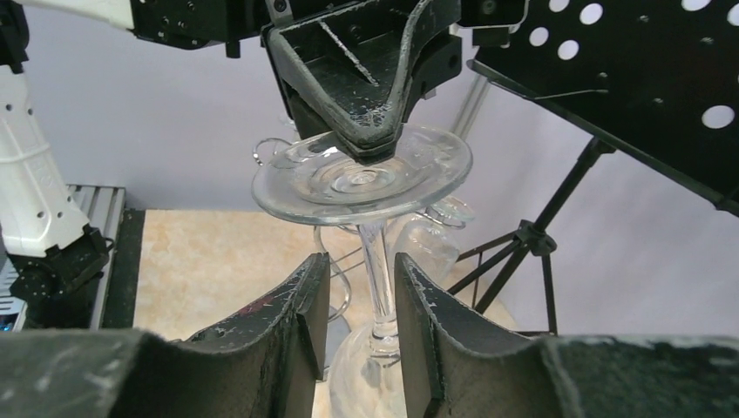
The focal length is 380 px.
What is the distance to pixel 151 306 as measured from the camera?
569mm

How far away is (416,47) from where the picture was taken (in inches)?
6.79

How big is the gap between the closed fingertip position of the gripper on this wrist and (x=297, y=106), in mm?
84

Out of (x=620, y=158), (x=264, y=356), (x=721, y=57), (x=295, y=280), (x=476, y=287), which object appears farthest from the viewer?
(x=476, y=287)

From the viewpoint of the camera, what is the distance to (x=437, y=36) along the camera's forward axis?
0.198m

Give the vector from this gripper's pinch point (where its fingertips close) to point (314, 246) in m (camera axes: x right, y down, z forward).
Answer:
(-0.113, 0.052, 0.649)

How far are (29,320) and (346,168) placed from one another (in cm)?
57.5

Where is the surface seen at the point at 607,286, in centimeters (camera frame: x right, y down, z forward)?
(40.8, 12.8, 64.0)

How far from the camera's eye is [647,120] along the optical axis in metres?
0.408

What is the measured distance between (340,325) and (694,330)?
0.522m

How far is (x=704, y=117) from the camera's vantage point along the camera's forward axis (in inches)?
14.89

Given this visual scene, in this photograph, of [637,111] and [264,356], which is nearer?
[264,356]

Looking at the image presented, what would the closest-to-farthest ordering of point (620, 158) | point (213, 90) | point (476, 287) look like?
point (620, 158) < point (213, 90) < point (476, 287)

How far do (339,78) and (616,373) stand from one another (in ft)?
0.476

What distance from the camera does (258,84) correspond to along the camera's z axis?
71.9 centimetres

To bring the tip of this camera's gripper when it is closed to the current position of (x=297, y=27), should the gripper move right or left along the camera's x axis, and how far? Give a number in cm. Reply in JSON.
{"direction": "left", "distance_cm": 2.8}

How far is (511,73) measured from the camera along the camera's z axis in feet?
1.656

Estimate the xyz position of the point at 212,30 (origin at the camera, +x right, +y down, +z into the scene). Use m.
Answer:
(-0.102, -0.118, 0.243)

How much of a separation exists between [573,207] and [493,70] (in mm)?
336

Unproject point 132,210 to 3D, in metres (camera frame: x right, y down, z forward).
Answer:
(-0.459, -0.003, 0.722)

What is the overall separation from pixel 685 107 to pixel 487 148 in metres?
0.510

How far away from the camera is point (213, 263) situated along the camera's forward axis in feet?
2.220

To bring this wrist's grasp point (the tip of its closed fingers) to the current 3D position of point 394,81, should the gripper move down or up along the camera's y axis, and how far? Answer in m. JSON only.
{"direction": "up", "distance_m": 0.072}

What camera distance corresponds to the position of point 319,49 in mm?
172

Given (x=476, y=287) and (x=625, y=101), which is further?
(x=476, y=287)

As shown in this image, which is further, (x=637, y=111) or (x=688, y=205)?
(x=688, y=205)

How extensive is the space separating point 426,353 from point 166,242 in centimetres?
71.6
